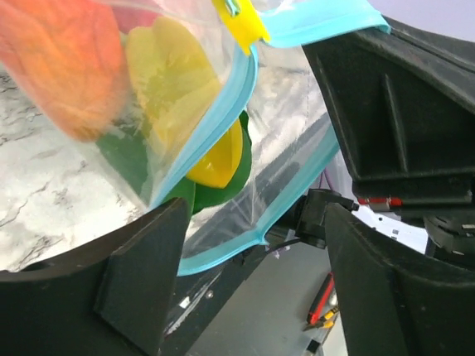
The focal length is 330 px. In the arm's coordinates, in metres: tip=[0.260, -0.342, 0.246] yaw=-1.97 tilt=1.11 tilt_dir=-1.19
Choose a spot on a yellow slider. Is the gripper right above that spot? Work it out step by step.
Yellow slider: at (240, 16)
Going straight down, the gripper lands at: (44, 162)
Gap right in the image ≈ -0.026 m (measured in the arm's xy plane; from this camera angle, the point appears right of the landing spot)
Gap up in the image ≈ 0.076 m
Image right, in the arm's axes = (cos(yaw), sin(yaw)) = (cos(-1.97), sin(-1.97)) = (-0.389, -0.921)
Image up, in the arm's axes = (-sin(yaw), cos(yaw)) = (0.921, -0.389)
Move = gap right * image right + gap up * image up = -0.026 * (-0.389, -0.921) + 0.076 * (0.921, -0.389) = (0.080, -0.006) m
Target = tip + move = (0.260, -0.342) + (0.080, -0.006) = (0.340, -0.348) m
Distance to move = sqrt(0.080^2 + (-0.006)^2) = 0.080 m
Lined up (within 0.02 m)? 0.080 >= 0.02, so no
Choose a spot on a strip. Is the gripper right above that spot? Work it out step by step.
Strip: at (236, 99)
Going straight down, the gripper lands at: (44, 162)
Gap right in the image ≈ -0.019 m (measured in the arm's xy plane; from this camera angle, the point appears right of the landing spot)
Gap up in the image ≈ 0.050 m
Image right, in the arm's axes = (cos(yaw), sin(yaw)) = (cos(-1.97), sin(-1.97)) = (-0.389, -0.921)
Image up, in the arm's axes = (-sin(yaw), cos(yaw)) = (0.921, -0.389)
Move = gap right * image right + gap up * image up = -0.019 * (-0.389, -0.921) + 0.050 * (0.921, -0.389) = (0.053, -0.002) m
Target = tip + move = (0.260, -0.342) + (0.053, -0.002) = (0.313, -0.344) m
Distance to move = sqrt(0.053^2 + (-0.002)^2) = 0.053 m
Lined up (within 0.02 m)? 0.053 >= 0.02, so no
